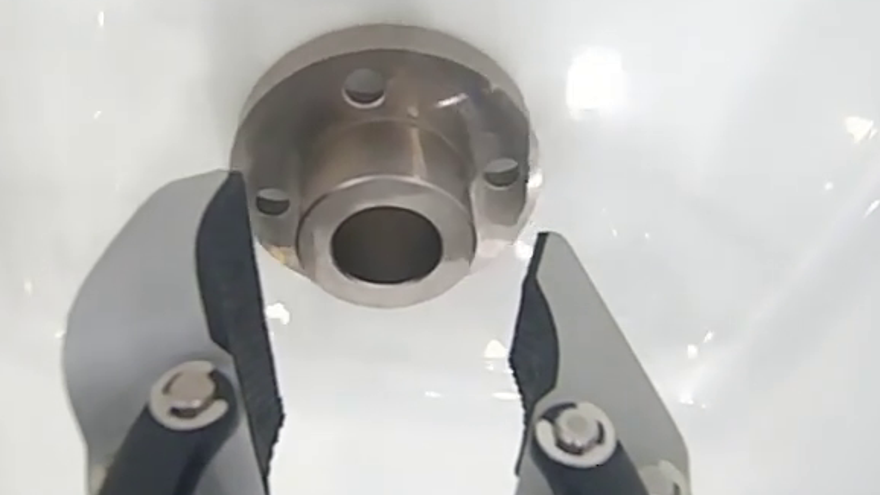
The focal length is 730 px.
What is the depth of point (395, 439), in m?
0.204
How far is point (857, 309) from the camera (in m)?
0.168
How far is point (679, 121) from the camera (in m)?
0.133
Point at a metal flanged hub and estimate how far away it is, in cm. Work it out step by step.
Pixel: (388, 156)
Endpoints: (341, 31), (435, 297)
Size in pixels = √((435 − 341)² + (297 − 31)²) = 282 px
Actual size ≈ 5.1 cm
Depth = focal length × actual size / size in pixels = 730 × 5.1 / 282 = 13.2 cm
